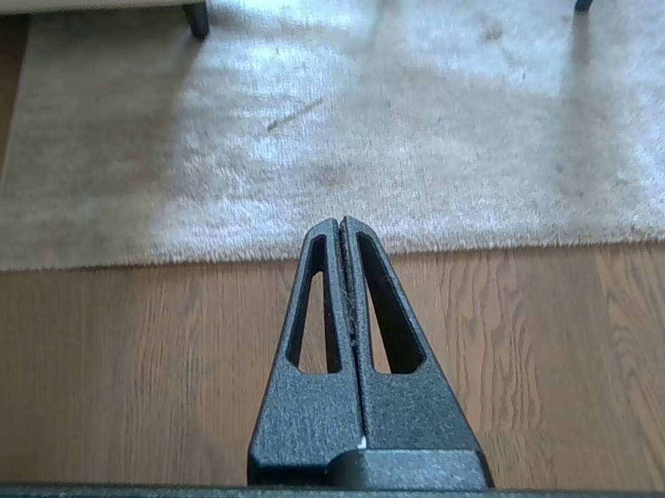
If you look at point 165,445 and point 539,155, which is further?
point 539,155

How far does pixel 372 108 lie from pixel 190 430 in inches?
23.64

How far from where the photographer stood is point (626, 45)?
0.851m

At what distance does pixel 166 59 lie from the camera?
2.653 feet

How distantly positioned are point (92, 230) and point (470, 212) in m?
0.616

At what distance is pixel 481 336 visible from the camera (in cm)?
67.8

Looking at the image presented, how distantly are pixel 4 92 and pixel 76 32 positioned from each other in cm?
17.4

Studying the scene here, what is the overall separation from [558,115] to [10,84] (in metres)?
0.993

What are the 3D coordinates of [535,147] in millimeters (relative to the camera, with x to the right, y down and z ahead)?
(341, -172, 778)

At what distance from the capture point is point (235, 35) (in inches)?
32.69

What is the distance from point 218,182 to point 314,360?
33.0cm

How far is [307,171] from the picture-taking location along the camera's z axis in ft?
2.454

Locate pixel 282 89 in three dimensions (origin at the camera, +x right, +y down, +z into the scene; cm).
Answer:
(-9.1, -28.7, 79.8)

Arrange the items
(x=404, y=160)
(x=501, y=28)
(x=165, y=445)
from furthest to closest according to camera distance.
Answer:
(x=501, y=28)
(x=404, y=160)
(x=165, y=445)

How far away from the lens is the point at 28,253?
27.09 inches

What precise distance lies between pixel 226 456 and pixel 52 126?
24.98 inches

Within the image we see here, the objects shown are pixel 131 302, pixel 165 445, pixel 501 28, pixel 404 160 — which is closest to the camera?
pixel 165 445

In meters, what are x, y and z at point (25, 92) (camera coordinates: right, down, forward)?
(-0.563, -0.288, 0.779)

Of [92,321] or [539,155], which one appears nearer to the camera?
[92,321]

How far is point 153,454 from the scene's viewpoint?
2.013ft

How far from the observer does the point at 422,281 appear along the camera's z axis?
70.2 centimetres

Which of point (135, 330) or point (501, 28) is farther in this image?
point (501, 28)

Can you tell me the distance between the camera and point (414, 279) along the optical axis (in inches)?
27.64
